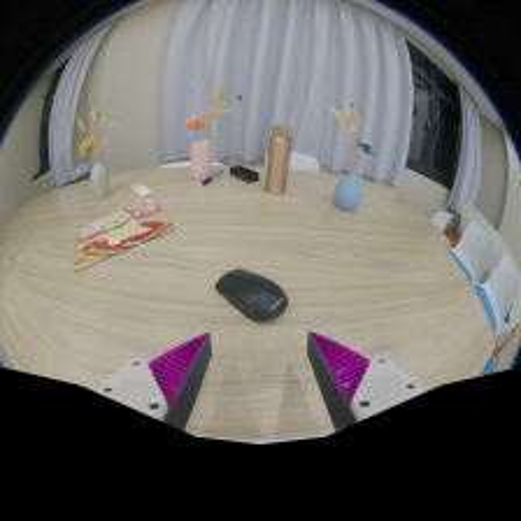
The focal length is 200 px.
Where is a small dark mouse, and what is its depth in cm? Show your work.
Position in the image: (259, 298)
Edge pixels: (240, 308), (265, 280)
Span in pixels = √((265 - 240)² + (308 - 280)²) = 38 px
Actual span ≈ 5.1 cm
Distance from the camera = focal length × actual span / span in pixels = 200 × 5.1 / 38 = 26.8 cm
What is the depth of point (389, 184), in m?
1.30
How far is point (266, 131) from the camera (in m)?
1.05
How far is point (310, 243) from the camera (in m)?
0.42
